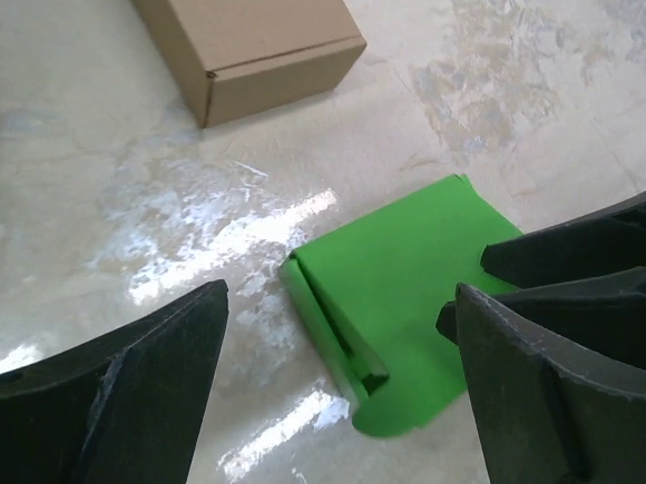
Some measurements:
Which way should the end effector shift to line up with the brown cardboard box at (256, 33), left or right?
left

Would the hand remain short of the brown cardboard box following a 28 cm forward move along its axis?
no

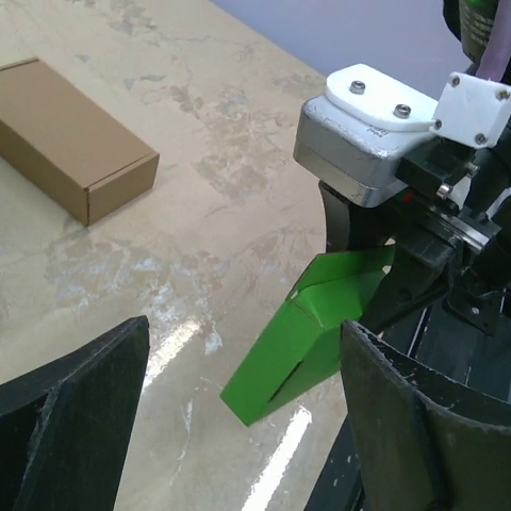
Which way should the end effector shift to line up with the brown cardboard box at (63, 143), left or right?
left

